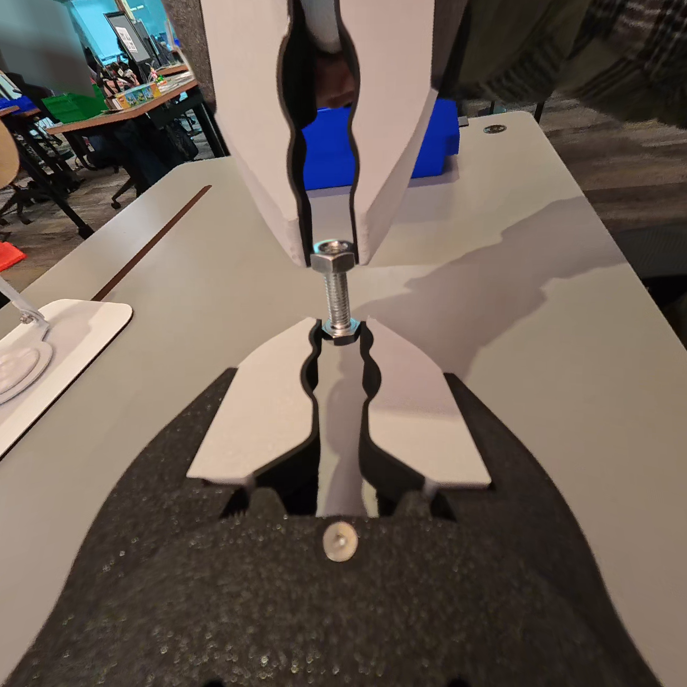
1. Tell me how far into the scene the spot at 592,381 sits, measured from the camera. Give it in cm.
about 19.5 cm
2. Tell me how far into the scene the spot at 522,430 sits, measured from the camera. Give it in cm.
about 18.4 cm
3. Tell me how far into the scene the spot at 62,276 sits, measured from the camera. Give it in cm.
about 44.3 cm
4. Tell me how far into the scene the spot at 676,455 sits, measured from the camera. Give it in cm.
about 16.1 cm
5. Tell me how far into the scene the spot at 577,288 sits, measured from the camera. Give it in cm.
about 24.7 cm
6. Tell me how far into the scene the spot at 521,287 sits, measured from the camera. Give it in cm.
about 25.9 cm
